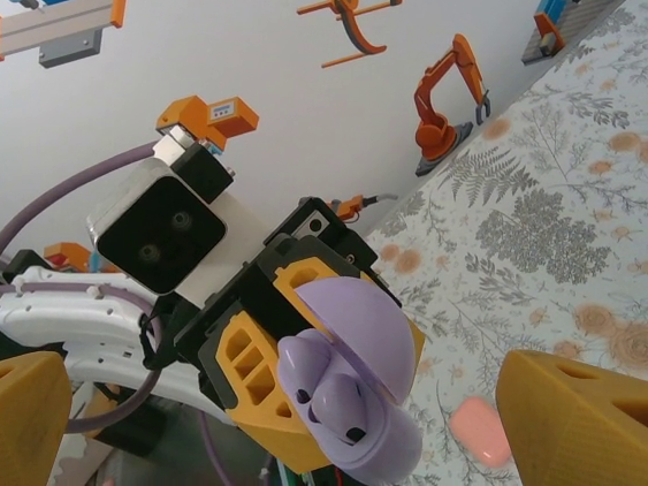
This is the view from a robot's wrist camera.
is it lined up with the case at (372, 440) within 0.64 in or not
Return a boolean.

False

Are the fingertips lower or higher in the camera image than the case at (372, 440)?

Higher

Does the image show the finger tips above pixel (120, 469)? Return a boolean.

True

